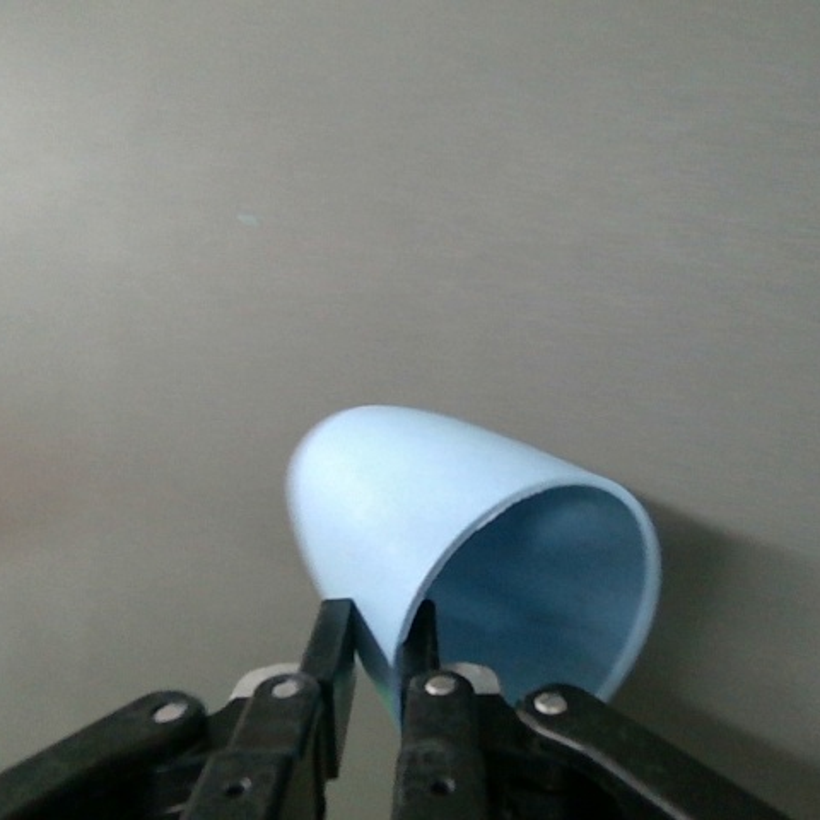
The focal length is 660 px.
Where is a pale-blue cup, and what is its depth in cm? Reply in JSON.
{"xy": [414, 504], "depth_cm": 15.1}
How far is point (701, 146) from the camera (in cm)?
18.9
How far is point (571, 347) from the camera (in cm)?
21.4
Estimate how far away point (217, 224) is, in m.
0.348
